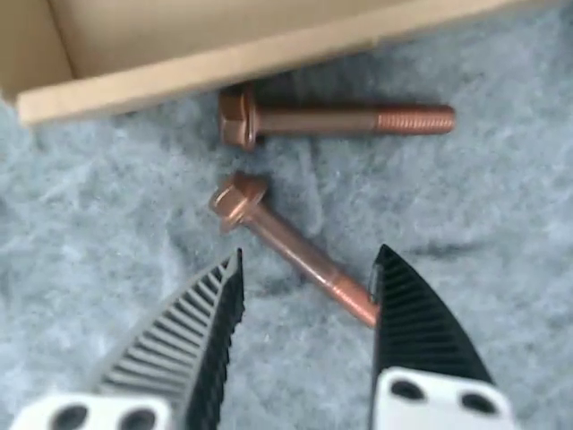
(1) Distance from the table located at column 107, row 224 to pixel column 472, row 235? Measure in inches.
Solution: 5 inches.
(2) Distance from pixel column 154, row 118 to pixel column 301, row 355? Measure in inches.
Solution: 4 inches.
(3) Distance from pixel column 301, row 53 to pixel column 511, row 349? Measure in inches.
Solution: 6 inches.
(4) Distance from pixel column 542, row 366 to pixel column 41, row 295? Measure in inches.
Solution: 8 inches.
(5) How far away does pixel column 301, row 53 sit from the point where this was shot? Measure in inches.
Solution: 4 inches.
(6) Give me the range from the camera to the table located at column 107, row 224. Measure in inches.
Solution: 5 inches.
(7) Give the depth of pixel column 154, row 118 relative to the camera. Measure in inches.
Solution: 5 inches.
